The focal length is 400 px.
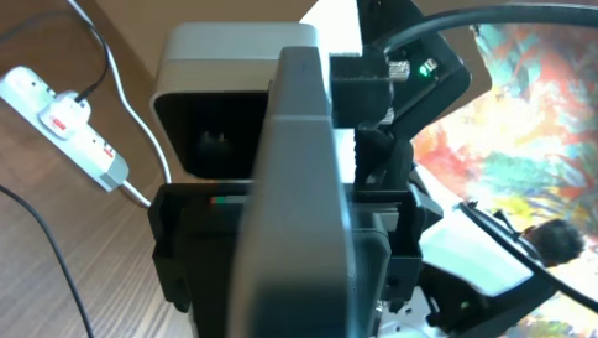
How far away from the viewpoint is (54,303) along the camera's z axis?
17.51 inches

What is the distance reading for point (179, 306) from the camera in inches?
6.94

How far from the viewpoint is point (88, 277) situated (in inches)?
19.64

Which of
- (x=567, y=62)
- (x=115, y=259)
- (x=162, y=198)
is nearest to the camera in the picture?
(x=162, y=198)

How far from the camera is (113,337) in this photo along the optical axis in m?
0.490

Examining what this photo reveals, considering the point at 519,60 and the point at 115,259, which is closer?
the point at 115,259

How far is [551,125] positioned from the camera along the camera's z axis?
7.924 ft

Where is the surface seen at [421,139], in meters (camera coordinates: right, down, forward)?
(0.770, -0.186, 2.494)

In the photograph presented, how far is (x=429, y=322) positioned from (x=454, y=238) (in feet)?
0.544

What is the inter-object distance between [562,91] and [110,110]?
2.518 m

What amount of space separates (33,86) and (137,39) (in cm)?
37.3

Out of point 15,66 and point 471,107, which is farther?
point 471,107

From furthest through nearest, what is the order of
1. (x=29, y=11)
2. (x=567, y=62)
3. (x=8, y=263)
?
(x=567, y=62) → (x=29, y=11) → (x=8, y=263)

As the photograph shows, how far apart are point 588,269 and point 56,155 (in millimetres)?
3409

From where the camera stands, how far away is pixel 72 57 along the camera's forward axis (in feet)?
2.212

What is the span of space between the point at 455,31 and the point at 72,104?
736 millimetres

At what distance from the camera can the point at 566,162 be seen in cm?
251.2

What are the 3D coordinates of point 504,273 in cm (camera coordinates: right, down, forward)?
(18.7, 9.4, 36.1)

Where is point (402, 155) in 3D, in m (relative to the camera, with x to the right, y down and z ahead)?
(0.062, -0.008, 0.240)

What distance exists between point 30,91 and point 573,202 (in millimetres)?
3042

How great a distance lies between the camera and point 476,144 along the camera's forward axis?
250.0 cm

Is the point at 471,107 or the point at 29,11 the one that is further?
the point at 471,107

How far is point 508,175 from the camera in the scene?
2.576 m
